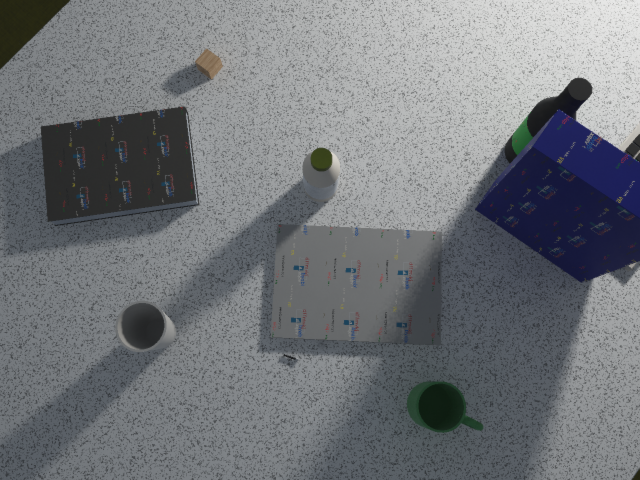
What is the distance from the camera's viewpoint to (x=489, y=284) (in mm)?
1018

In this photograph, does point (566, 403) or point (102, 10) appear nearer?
point (566, 403)

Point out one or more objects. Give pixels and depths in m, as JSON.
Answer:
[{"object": "cube", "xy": [209, 64], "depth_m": 1.057}, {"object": "mug", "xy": [439, 407], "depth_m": 0.977}]

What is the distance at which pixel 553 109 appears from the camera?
886mm

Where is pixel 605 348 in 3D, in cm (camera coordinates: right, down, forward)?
(41.8, 15.9, 100.0)

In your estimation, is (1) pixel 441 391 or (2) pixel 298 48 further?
(2) pixel 298 48

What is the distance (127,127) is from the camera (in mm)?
1034

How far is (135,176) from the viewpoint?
1.019 m

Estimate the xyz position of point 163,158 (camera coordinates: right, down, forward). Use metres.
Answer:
(-0.235, -0.122, 1.025)

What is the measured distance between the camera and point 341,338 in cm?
98.9

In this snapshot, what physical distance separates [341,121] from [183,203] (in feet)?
0.905

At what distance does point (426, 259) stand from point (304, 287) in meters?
0.186

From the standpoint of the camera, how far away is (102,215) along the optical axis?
3.348ft

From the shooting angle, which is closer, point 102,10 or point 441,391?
point 441,391

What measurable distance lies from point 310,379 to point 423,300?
201 millimetres

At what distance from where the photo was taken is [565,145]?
0.767 m

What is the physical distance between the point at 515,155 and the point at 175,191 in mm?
511

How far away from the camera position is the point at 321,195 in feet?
3.301
